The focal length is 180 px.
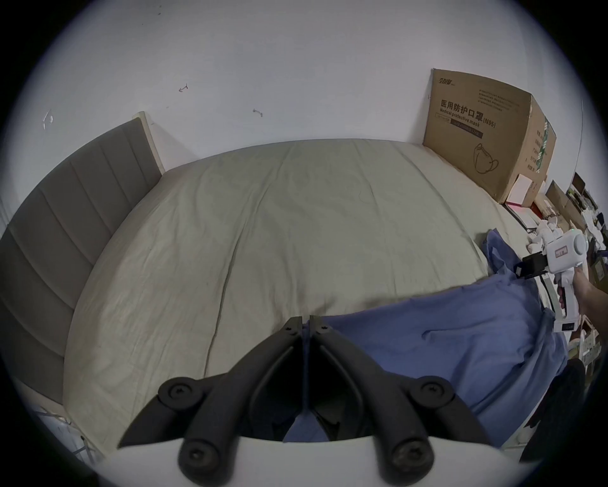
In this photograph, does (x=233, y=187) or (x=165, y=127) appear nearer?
(x=233, y=187)

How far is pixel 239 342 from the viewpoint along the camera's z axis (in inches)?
7.96

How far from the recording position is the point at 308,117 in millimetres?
707

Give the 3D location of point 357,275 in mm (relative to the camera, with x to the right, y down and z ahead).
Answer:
(81, 47, 263)

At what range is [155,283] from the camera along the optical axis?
26.6 centimetres

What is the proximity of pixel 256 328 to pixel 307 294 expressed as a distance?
0.278 ft

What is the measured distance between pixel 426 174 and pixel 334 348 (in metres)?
0.67

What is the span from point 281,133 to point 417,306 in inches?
33.92

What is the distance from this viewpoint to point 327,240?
0.31m

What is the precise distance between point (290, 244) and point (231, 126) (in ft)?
2.44

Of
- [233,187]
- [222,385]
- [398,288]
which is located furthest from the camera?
[233,187]

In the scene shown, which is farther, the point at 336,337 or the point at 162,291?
the point at 162,291

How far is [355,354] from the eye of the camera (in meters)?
0.07

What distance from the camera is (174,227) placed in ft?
1.23

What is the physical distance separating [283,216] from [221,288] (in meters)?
0.19

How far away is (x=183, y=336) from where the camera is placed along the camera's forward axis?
20.3 centimetres

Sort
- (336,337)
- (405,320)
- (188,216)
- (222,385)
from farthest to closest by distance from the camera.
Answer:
(188,216), (405,320), (336,337), (222,385)

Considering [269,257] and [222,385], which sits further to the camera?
[269,257]

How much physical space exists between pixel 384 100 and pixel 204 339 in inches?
43.20

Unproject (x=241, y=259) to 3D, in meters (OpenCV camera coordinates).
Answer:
(-0.107, 0.025, 0.296)

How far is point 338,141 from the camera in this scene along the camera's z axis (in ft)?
2.39

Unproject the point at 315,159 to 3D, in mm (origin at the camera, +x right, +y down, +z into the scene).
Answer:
(39, -289, 574)

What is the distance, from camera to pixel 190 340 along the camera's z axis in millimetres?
199
